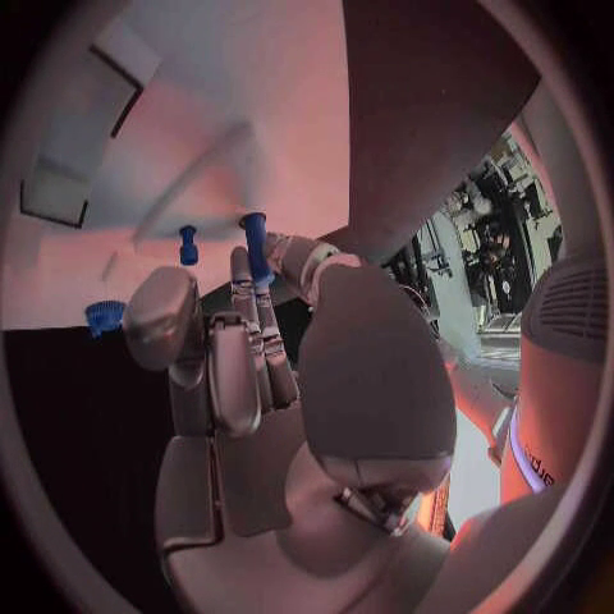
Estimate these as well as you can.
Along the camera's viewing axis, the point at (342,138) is 9 cm out.
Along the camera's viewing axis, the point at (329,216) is 18 cm out.
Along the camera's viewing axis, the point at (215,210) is 10 cm out.
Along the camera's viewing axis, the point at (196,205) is 9 cm out.
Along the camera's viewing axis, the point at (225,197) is 10 cm out.
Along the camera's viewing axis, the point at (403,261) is 52 cm out.
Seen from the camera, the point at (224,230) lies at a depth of 13 cm.
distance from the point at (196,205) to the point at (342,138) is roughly 10 cm
